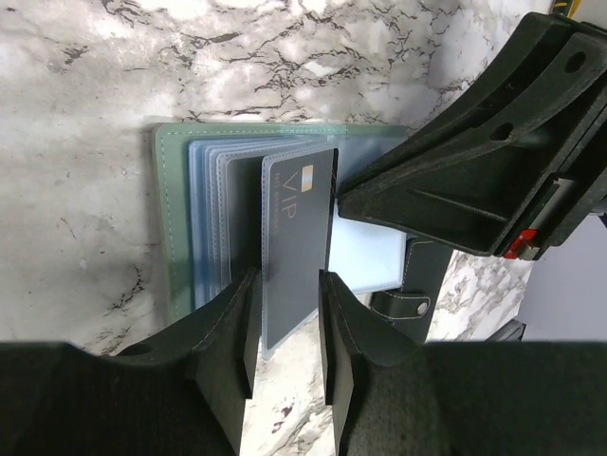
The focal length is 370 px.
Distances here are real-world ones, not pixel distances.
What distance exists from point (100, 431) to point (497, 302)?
0.558 meters

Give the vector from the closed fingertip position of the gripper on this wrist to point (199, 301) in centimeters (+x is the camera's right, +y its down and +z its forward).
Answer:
(-3.9, 1.1, 1.1)

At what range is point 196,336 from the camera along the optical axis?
0.265 ft

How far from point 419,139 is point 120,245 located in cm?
13.9

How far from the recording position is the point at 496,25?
0.275 meters

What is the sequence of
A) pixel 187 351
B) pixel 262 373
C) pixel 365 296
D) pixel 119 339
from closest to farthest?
1. pixel 187 351
2. pixel 119 339
3. pixel 262 373
4. pixel 365 296

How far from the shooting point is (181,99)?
134mm

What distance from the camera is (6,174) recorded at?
4.19 inches

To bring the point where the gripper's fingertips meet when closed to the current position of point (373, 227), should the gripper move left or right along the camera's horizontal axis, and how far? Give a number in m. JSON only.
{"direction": "right", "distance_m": 0.045}

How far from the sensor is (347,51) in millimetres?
182

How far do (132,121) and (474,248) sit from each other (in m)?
0.164

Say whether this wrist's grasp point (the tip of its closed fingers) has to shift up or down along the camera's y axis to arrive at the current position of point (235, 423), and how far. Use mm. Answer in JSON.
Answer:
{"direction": "down", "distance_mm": 30}

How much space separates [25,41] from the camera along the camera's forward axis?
10.1 centimetres

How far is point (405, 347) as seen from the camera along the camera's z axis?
0.248 feet

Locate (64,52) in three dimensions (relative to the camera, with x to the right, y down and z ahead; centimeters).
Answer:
(-7.1, -5.2, 10.7)

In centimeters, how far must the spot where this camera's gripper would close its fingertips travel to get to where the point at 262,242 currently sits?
1.8

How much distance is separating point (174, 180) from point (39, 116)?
0.151ft

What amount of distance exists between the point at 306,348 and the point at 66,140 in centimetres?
17.5

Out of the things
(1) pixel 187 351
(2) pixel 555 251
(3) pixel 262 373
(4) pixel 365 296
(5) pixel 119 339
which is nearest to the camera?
(1) pixel 187 351

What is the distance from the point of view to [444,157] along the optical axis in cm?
16.3

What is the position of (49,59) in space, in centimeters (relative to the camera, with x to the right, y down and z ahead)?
(-7.4, -5.0, 10.5)

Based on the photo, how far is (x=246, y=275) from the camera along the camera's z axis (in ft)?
0.437

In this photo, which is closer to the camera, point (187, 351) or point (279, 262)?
point (187, 351)

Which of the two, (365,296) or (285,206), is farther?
(365,296)

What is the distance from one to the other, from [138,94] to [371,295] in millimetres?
197

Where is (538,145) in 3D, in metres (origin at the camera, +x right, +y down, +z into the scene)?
(0.097, -0.036, 0.154)
